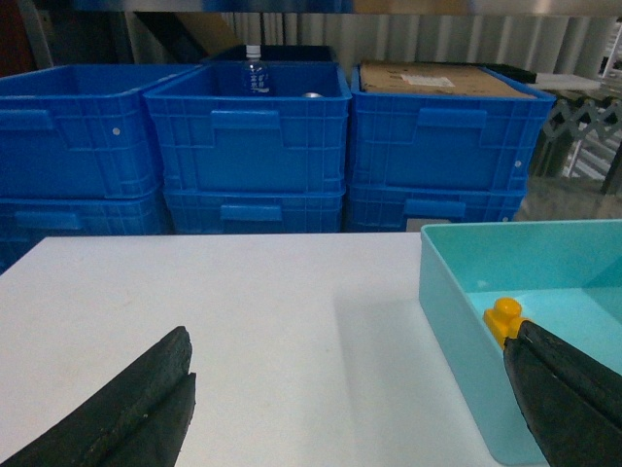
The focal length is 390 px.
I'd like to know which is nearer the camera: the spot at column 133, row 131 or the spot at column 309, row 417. the spot at column 309, row 417
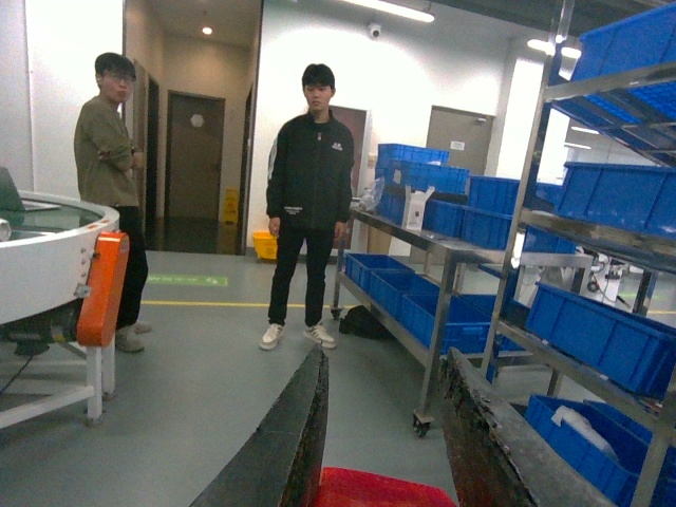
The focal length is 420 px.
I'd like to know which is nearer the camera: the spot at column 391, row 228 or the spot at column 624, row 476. the spot at column 624, row 476
